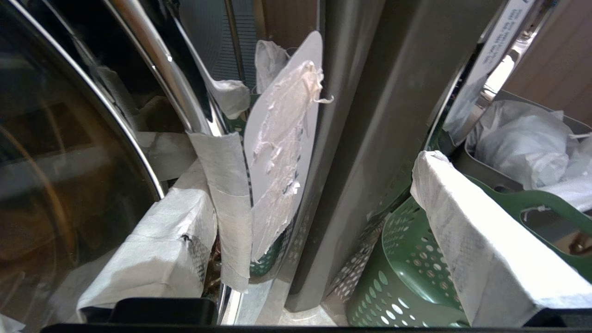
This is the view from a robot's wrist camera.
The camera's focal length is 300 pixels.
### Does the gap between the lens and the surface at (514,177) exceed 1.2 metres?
Nope.

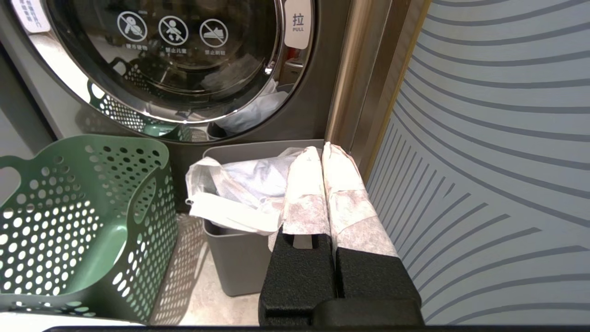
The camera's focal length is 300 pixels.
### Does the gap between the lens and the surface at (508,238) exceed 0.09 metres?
Yep.

